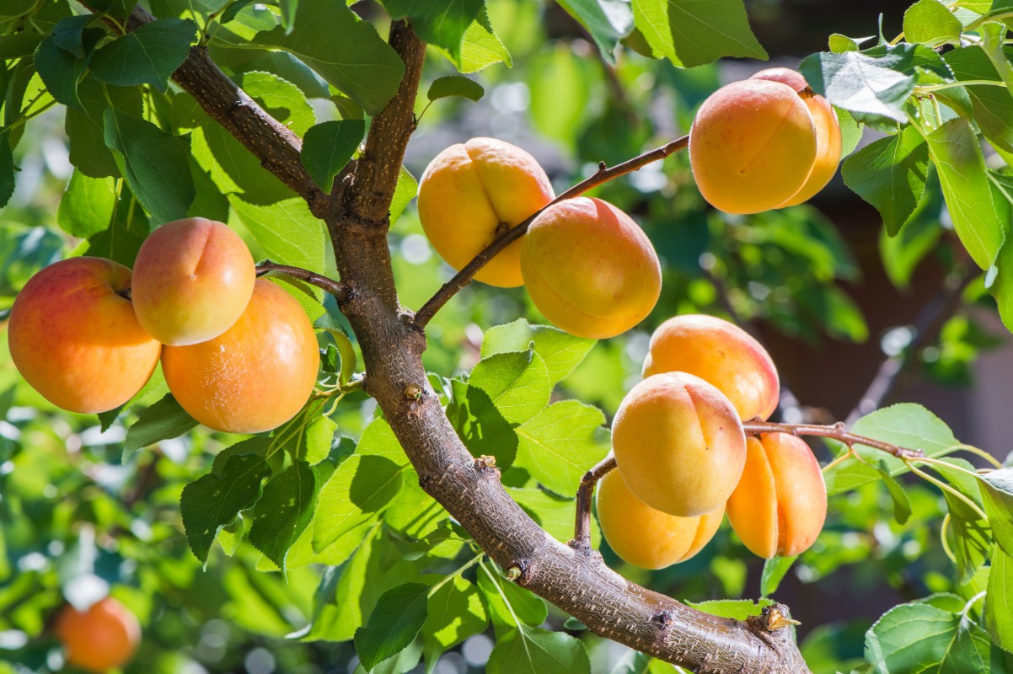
> Distance of the cluster of apricot located at x=172, y=323 from the lens, in cm? No need to be exact.
43 centimetres.
> I want to know how far the yellow apricot located at x=249, y=366 is from the camera. (Unit: cm) No need to be exact.
45 centimetres.
> real length of the yellow apricot located at x=249, y=366, in cm? No need to be exact.
5 centimetres.
> open gripper how much for the apricot located at x=80, y=336, in cm? No need to be exact.
5 centimetres.
